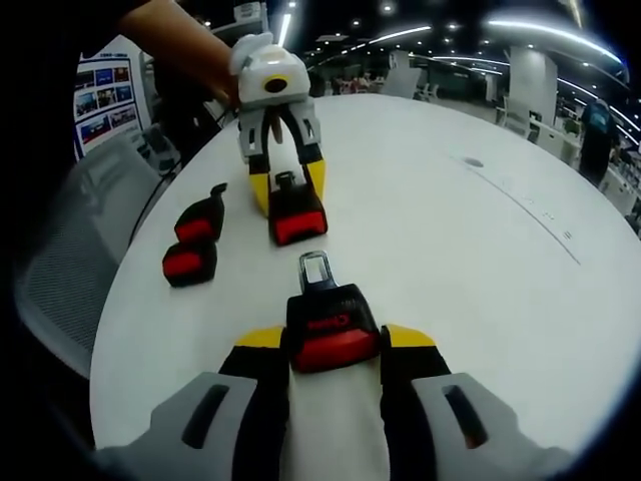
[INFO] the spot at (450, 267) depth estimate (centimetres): 15.4
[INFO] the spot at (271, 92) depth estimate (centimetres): 17.5
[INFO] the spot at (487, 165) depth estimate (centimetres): 30.2
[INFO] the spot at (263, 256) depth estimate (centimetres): 18.9
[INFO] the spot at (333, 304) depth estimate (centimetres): 12.0
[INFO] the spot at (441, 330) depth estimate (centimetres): 11.6
